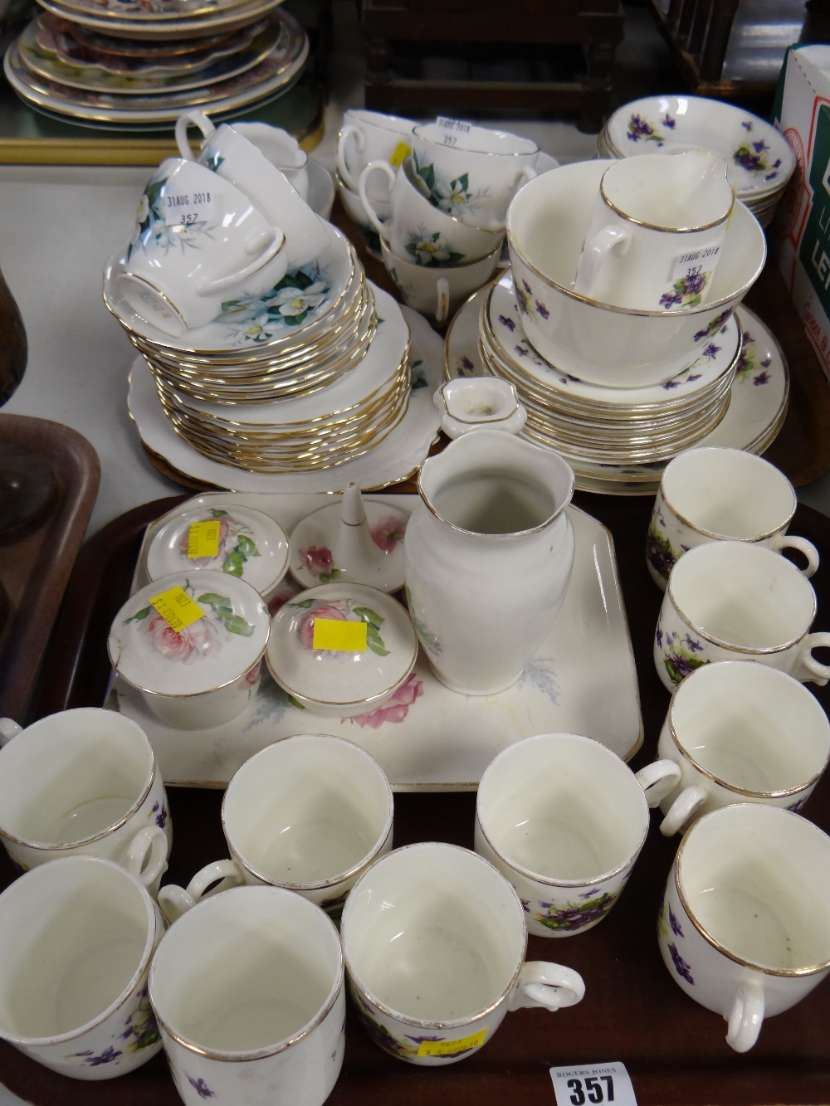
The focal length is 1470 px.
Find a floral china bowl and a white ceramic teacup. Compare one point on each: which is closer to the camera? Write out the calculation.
Floral china bowl: pixel (596, 321), depth ≈ 74.6 cm
White ceramic teacup: pixel (441, 955), depth ≈ 65.8 cm
Comparison: 65.8 < 74.6
Closer: white ceramic teacup
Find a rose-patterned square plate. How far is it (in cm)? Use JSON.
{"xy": [422, 704], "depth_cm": 73.5}
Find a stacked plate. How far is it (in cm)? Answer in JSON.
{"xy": [627, 417], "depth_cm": 78.8}
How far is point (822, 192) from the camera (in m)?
0.914
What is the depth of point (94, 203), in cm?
107.5
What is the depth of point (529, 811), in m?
0.702
